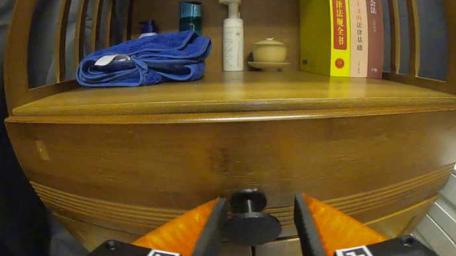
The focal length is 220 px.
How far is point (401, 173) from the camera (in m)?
0.177
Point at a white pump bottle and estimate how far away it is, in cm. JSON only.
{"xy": [231, 25], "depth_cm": 41.8}
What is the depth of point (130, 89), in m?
0.206
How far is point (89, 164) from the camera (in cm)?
13.1
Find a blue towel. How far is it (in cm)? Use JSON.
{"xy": [162, 58], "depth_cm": 23.6}
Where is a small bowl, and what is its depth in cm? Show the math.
Location: (270, 49)
Edges: (252, 50), (287, 50)
Size in pixels = 287 - 252 = 35 px
Actual size: about 7.0 cm
Depth = focal length * actual size / size in pixels = 220 * 7.0 / 35 = 44.0 cm
